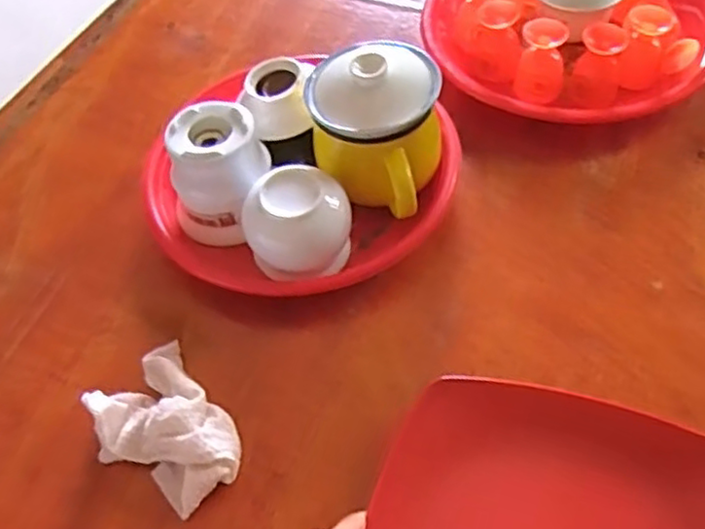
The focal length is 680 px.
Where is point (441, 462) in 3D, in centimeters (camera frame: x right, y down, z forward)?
(5.2, 11.5, 39.4)

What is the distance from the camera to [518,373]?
1.440 ft

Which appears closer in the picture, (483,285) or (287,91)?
(483,285)

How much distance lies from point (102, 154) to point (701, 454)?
1.676 ft

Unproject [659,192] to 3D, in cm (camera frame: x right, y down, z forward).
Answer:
(23.5, -5.5, 51.2)

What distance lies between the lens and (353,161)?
1.615ft

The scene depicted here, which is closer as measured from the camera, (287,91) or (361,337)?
(361,337)

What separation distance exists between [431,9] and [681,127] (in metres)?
0.248

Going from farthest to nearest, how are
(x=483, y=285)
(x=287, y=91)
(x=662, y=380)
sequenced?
(x=287, y=91) > (x=483, y=285) > (x=662, y=380)

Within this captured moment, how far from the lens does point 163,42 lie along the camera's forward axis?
674mm

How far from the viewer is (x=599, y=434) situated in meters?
0.402

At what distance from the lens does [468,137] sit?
1.777ft

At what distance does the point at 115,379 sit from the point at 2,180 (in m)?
0.237

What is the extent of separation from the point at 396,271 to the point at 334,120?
113 millimetres

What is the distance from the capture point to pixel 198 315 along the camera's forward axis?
1.594 ft

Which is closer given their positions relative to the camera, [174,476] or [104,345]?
[174,476]

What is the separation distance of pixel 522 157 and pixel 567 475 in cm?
25.3

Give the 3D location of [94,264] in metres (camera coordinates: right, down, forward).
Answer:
(-0.193, 0.000, 0.522)

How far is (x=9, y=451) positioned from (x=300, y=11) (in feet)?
1.546

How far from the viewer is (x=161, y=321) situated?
486 millimetres

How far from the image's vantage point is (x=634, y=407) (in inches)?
15.99

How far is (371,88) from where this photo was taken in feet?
1.509

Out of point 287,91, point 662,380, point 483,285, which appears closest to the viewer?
point 662,380
